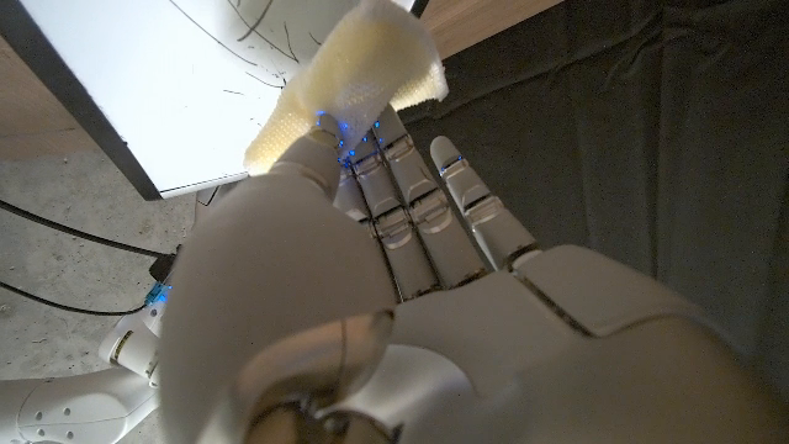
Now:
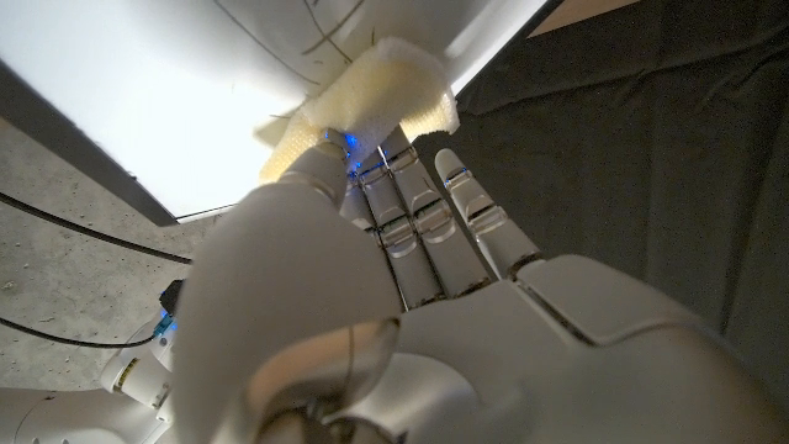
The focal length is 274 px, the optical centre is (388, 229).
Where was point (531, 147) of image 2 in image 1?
[483, 140]
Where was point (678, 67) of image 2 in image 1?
[583, 58]
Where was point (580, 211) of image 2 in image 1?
[529, 192]
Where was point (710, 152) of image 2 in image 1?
[618, 125]
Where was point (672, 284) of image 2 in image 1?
[610, 245]
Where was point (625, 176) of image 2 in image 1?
[559, 155]
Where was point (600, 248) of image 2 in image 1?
[550, 223]
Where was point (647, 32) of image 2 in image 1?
[556, 33]
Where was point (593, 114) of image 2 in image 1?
[527, 104]
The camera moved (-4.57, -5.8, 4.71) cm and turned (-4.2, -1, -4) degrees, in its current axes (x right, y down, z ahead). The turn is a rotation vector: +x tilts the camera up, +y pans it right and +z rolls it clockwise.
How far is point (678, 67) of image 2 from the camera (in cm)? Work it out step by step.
Same point in image 1: (583, 58)
Lens distortion: small, but non-square pixels can throw off triangulation
Depth by eye: about 34.2 cm
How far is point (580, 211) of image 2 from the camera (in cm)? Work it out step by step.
Same point in image 1: (529, 192)
Lens distortion: small
With the camera's turn undone = (529, 192) rotated by (4.2, 1, 4) degrees = (540, 181)
Parallax in x = 540 - 580 = -40 px
Pixels from centre = 540 - 388 = 152 px
Depth = (focal length * move right - pixels from centre * move ahead) / parallax = (274 * (-4.57) - 152 * 4.71) / (-40) = (-1252.18 - 715.92) / (-40) = -1968.1 / (-40) = 49.2 cm
